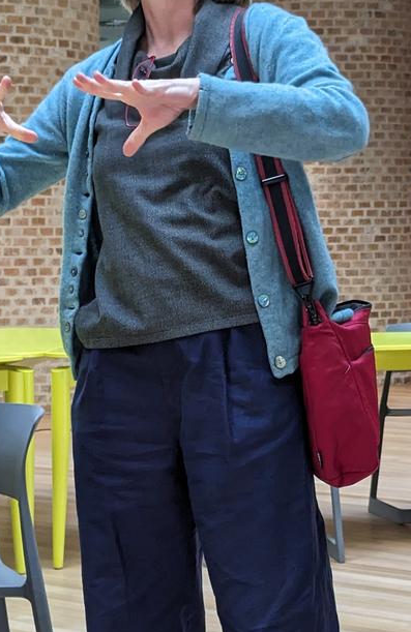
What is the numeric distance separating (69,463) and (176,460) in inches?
235

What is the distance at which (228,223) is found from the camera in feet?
6.99

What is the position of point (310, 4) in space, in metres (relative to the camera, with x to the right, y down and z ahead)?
(0.91, -2.71, 12.07)

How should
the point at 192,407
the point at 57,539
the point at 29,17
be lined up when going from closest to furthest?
the point at 192,407
the point at 57,539
the point at 29,17

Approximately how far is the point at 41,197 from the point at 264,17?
322 inches

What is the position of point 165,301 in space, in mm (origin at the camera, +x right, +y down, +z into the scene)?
(-61, -22, 2127)

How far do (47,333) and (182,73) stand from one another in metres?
4.39

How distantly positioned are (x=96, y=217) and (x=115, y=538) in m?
0.51

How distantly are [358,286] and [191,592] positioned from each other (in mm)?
10094

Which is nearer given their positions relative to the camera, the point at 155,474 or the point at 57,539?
the point at 155,474

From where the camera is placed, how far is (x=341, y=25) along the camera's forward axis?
12125 millimetres

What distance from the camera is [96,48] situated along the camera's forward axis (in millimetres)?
10901

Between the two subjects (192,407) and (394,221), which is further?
(394,221)

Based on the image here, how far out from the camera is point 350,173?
1218 cm

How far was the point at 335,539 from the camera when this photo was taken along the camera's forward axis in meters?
5.85

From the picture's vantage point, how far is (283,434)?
215 cm

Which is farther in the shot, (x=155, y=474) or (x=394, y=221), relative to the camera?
(x=394, y=221)

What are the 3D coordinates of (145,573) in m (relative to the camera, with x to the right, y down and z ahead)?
(-0.09, 0.40, 2.21)

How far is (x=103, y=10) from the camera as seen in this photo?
1204 cm

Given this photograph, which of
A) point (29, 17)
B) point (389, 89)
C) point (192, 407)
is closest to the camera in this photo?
point (192, 407)

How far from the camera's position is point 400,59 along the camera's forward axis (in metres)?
12.5

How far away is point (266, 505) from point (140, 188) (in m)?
0.52

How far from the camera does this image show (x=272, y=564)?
2.14 metres
